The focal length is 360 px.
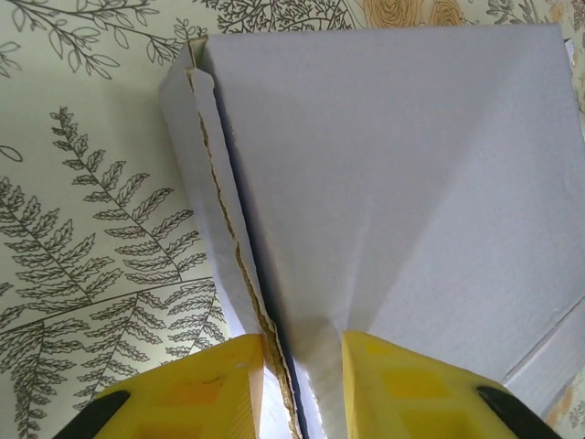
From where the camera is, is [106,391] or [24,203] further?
[24,203]

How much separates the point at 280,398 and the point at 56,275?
0.07 metres

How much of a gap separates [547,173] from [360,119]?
0.11 meters

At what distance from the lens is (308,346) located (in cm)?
8.9

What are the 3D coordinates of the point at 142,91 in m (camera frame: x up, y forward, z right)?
(0.036, 0.099, -0.043)

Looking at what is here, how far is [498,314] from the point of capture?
0.13 meters

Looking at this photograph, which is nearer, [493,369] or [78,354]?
[78,354]

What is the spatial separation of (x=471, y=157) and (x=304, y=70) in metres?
0.07

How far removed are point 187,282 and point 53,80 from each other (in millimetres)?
65

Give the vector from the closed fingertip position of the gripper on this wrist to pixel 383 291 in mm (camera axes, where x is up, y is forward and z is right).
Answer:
(14, 10, 24)

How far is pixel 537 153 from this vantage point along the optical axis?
157 mm

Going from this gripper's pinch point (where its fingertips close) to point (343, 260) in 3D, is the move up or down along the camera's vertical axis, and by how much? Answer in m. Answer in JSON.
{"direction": "up", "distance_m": 0.024}

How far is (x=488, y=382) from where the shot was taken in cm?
6.5

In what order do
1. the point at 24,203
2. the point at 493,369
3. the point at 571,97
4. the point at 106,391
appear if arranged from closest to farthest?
1. the point at 106,391
2. the point at 24,203
3. the point at 493,369
4. the point at 571,97

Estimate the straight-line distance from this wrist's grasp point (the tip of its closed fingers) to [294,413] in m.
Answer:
0.02

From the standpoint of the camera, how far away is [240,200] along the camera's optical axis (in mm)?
86

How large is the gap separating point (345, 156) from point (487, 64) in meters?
0.09

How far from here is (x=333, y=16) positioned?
0.448 feet

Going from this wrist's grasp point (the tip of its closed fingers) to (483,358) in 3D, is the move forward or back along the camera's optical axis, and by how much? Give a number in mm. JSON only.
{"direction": "forward", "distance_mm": 35}

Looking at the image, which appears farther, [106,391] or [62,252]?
[62,252]

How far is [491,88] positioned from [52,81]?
0.15 meters

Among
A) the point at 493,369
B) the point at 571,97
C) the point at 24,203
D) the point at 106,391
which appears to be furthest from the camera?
the point at 571,97

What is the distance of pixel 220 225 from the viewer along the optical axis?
3.67 inches

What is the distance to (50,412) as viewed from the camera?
0.09 m

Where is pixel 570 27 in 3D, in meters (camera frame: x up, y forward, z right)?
(0.147, 0.270, 0.210)

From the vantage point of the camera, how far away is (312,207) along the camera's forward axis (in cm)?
9.2

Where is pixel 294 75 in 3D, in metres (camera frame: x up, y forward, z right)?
(0.037, 0.091, 0.000)
